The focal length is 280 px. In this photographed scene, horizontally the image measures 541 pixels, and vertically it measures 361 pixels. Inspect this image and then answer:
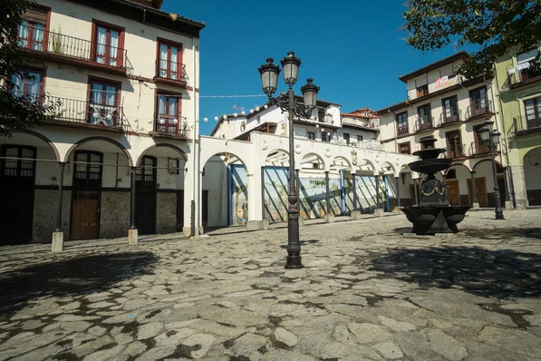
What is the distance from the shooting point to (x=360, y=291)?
3910 mm

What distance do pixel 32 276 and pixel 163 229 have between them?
392 inches

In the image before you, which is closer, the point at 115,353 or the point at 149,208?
the point at 115,353

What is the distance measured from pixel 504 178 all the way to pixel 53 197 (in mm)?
30929

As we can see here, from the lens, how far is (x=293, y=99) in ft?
20.9

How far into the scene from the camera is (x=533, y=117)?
20951 mm

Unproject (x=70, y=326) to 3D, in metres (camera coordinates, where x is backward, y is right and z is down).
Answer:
(-3.12, -2.25, 1.65)

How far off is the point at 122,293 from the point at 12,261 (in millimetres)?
6476

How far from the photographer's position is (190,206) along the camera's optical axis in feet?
46.1

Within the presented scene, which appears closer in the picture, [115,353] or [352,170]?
[115,353]

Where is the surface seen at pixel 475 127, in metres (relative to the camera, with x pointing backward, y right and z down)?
(-24.24, 17.90, -4.63)

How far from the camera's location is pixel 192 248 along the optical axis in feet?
30.7

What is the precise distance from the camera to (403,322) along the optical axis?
286 centimetres

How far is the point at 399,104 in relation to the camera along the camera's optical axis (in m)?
29.9

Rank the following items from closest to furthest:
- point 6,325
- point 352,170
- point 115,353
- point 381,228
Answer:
1. point 115,353
2. point 6,325
3. point 381,228
4. point 352,170

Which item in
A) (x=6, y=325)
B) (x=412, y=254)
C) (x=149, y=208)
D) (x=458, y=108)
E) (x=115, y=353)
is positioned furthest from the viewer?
(x=458, y=108)

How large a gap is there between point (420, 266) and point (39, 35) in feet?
54.1

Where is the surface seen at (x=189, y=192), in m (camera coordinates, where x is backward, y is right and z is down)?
(-14.26, -4.14, 0.63)

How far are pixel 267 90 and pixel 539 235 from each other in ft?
28.4

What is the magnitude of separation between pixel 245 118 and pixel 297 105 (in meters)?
28.5

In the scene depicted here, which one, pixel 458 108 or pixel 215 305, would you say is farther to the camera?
pixel 458 108

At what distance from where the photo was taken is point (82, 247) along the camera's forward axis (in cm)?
1115

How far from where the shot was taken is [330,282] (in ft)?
14.6
